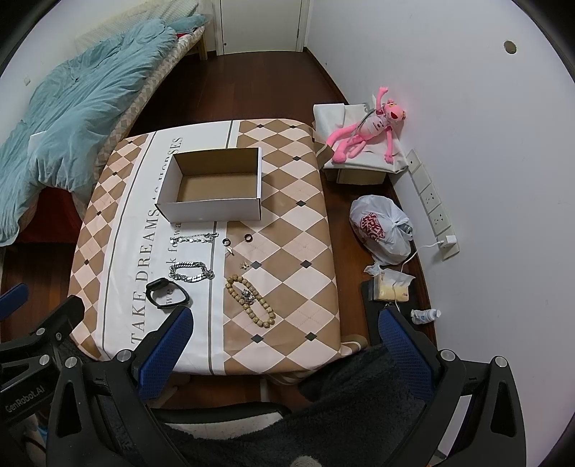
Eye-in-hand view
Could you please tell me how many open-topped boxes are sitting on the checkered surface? Just one
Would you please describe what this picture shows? An open, empty box and several pieces of jewelry lie on a checkered surface with black gripper parts around it, beside a bed with blue bedding and a white wall where a pink plush toy and a white plastic bag can be seen.
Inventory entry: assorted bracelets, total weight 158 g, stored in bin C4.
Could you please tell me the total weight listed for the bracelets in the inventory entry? 158 g
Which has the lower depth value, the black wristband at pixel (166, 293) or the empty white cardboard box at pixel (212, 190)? the black wristband
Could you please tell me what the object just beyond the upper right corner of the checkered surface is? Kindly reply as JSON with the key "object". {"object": "pink plush toy"}
